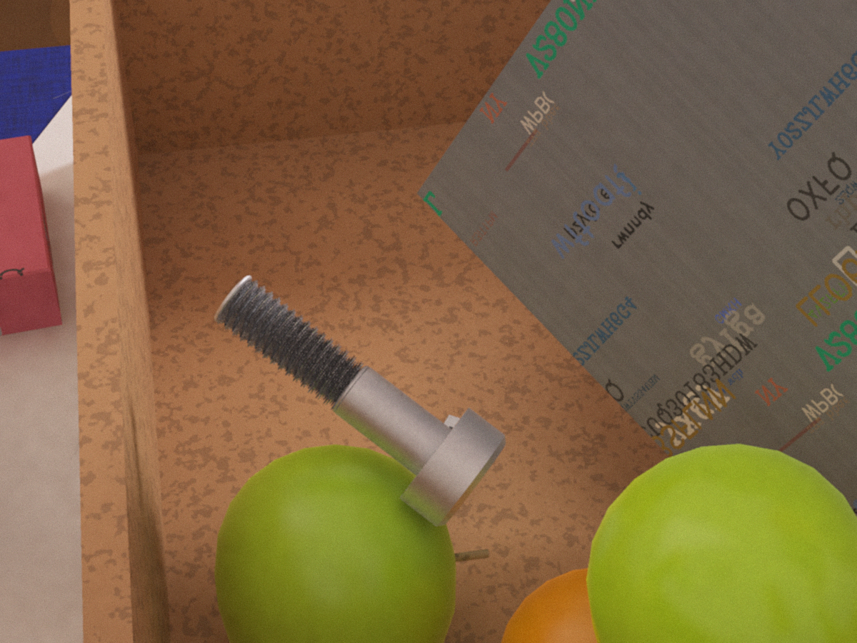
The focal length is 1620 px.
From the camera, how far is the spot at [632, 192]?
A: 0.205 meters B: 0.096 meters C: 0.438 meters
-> C
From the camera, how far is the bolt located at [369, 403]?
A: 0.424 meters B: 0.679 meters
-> A
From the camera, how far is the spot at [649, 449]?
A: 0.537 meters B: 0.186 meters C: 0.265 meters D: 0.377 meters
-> A
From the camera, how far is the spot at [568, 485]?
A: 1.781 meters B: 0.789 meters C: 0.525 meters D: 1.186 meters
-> C
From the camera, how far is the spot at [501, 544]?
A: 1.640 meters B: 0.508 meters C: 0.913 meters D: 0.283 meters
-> B
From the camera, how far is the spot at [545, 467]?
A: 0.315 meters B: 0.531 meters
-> B
